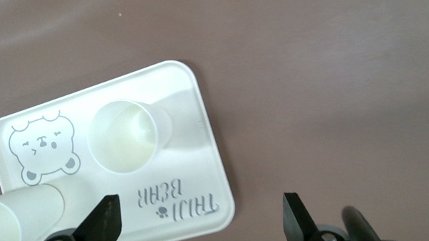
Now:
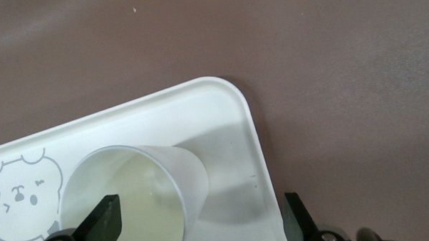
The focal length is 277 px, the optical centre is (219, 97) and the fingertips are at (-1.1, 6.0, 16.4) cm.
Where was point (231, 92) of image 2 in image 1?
[185, 70]
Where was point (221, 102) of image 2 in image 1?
[179, 76]
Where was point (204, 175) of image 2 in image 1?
[169, 122]
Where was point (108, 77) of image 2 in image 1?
[103, 60]
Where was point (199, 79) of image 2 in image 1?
[164, 62]
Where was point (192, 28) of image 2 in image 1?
[160, 28]
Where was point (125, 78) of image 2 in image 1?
[115, 61]
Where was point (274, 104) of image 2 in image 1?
[212, 77]
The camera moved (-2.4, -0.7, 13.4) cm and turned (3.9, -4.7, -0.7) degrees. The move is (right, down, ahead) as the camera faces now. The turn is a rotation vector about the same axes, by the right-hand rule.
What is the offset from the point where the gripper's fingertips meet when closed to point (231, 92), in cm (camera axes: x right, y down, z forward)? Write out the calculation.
Same point in image 1: (185, 70)
Lens distortion: small
Without the rotation = (185, 70) rotated by (-3.9, 4.7, 0.7) degrees = (208, 89)
Disparity in x = 208 - 231 = -23 px
Pixels from centre = 208 - 219 = -11 px
Depth = (focal length · move right - pixels from centre · move ahead) / disparity = (277 · (-2.4) - (-11) · 13.4) / (-23) = (-664.8 - (-147.4)) / (-23) = -517.4 / (-23) = 22.5 cm
Right of the camera = (x - centre x) · depth / focal length = (231 - 219) · 22.5 / 277 = 1.0 cm
Down from the camera = (y - centre y) · depth / focal length = (92 - 97) · 22.5 / 277 = -0.4 cm
Offset = (right, down, depth) - fingertips = (1.0, -0.4, 22.5) - (-1.1, 6.0, 16.4) = (2.1, -6.4, 6.1) cm
Between the fingers? no
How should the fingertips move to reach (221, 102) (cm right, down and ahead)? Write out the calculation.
Same point in image 1: (179, 76)
Lens distortion: small
Without the rotation = (179, 76) rotated by (-3.9, 4.7, 0.7) degrees = (202, 95)
Disparity in x = 202 - 221 = -19 px
Pixels from centre = 202 - 219 = -17 px
Depth = (focal length · move right - pixels from centre · move ahead) / disparity = (277 · (-2.4) - (-17) · 13.4) / (-19) = (-664.8 - (-227.8)) / (-19) = -437 / (-19) = 23.0 cm
Right of the camera = (x - centre x) · depth / focal length = (221 - 219) · 23.0 / 277 = 0.2 cm
Down from the camera = (y - centre y) · depth / focal length = (102 - 97) · 23.0 / 277 = 0.4 cm
Offset = (right, down, depth) - fingertips = (0.2, 0.4, 23.0) - (-1.1, 6.0, 16.4) = (1.3, -5.6, 6.6) cm
Between the fingers? no
